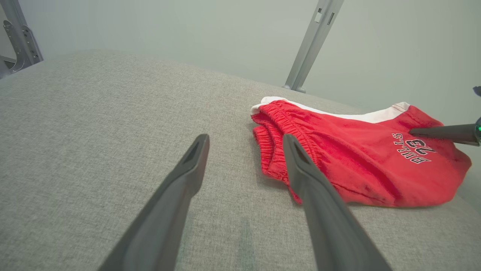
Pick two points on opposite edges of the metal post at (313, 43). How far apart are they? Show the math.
Physical size: about 6.7 cm
Edge pixels: (303, 39), (321, 46)
Size in pixels = sqrt((321 - 303)^2 + (46 - 39)^2) = 19 px
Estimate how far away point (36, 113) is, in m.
0.191
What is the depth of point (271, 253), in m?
0.141
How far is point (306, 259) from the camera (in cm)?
14.2
